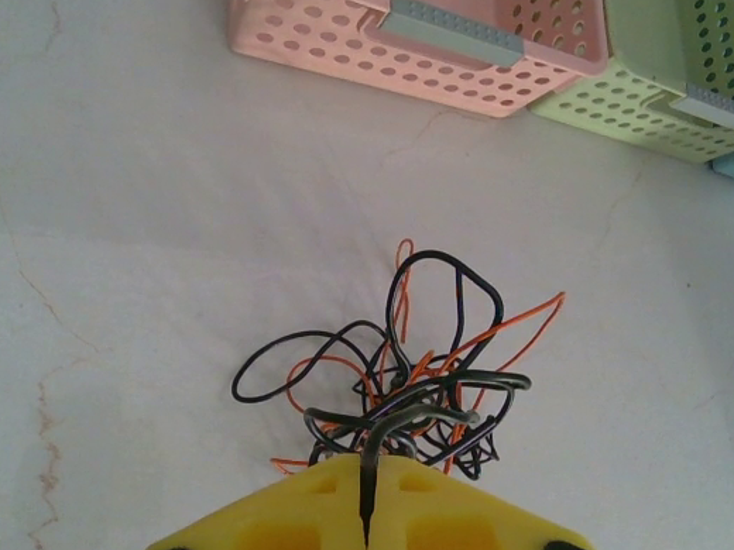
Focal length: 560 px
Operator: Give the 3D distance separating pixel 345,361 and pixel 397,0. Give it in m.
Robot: about 0.178 m
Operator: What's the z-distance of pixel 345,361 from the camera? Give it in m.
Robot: about 0.293 m
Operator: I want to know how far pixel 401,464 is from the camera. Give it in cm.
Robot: about 8.6 cm
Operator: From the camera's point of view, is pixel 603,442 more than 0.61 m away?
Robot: no
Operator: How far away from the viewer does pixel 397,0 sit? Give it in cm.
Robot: about 25.4 cm
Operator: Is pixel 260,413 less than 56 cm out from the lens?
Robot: yes
